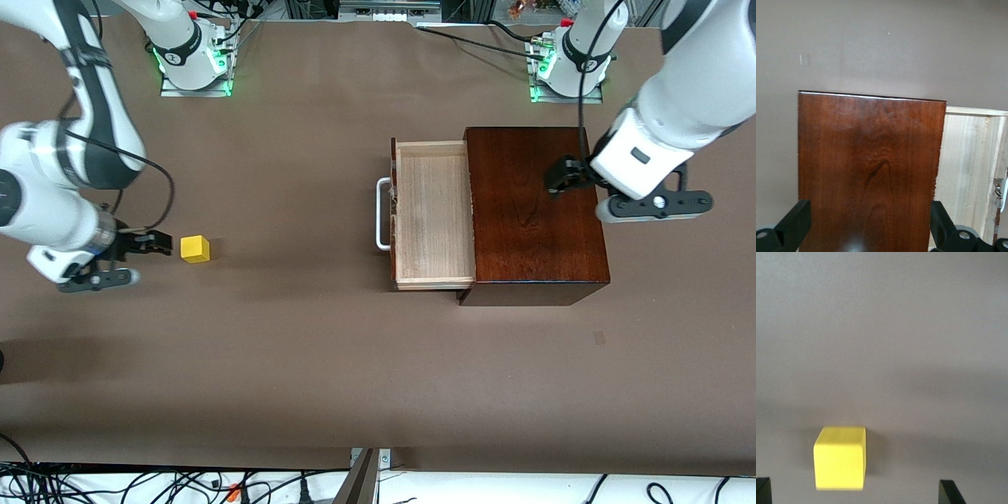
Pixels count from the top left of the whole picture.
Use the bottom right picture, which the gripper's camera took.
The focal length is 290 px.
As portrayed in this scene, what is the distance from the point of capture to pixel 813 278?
0.960 feet

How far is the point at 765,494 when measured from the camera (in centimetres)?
14.2

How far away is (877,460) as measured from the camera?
1.101 feet

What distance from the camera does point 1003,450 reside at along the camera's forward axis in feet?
1.08

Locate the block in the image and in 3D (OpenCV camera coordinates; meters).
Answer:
(839, 458), at (-0.042, 0.080, 0.281)

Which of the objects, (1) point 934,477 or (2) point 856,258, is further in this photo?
(1) point 934,477

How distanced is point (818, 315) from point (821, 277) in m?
0.04

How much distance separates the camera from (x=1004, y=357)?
0.31 m

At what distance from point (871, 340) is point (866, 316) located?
0.03 meters

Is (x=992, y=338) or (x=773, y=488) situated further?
(x=773, y=488)

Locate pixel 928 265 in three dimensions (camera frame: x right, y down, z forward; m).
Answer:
(0.047, -0.113, 0.289)

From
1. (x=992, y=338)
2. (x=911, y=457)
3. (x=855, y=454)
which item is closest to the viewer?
(x=855, y=454)

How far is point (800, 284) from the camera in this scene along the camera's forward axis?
0.29 m

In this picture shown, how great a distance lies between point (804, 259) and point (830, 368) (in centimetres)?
11.5

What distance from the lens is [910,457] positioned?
1.095 ft

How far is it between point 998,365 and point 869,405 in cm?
14.7

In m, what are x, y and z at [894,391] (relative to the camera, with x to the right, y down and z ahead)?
(0.013, 0.015, 0.317)

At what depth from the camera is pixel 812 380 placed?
31.6 cm
